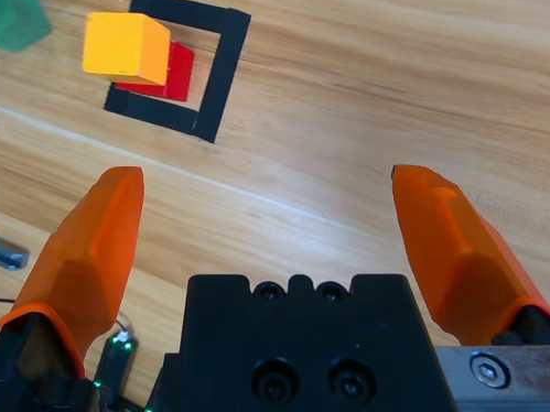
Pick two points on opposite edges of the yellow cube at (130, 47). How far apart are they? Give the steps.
Actual span ≈ 5.3 cm
Endpoints: (85, 44), (168, 50)
Span in pixels = √((168 − 85)² + (50 − 44)²) = 83 px
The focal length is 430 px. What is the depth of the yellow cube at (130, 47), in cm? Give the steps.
Distance from the camera = focal length × actual span / span in pixels = 430 × 5.3 / 83 = 27.5 cm
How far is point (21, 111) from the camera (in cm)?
38.0
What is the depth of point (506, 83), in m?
0.286
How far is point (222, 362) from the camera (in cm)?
6.8
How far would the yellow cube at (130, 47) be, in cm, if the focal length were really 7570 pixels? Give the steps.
Distance from the camera = focal length × actual span / span in pixels = 7570 × 5.3 / 83 = 483.4 cm
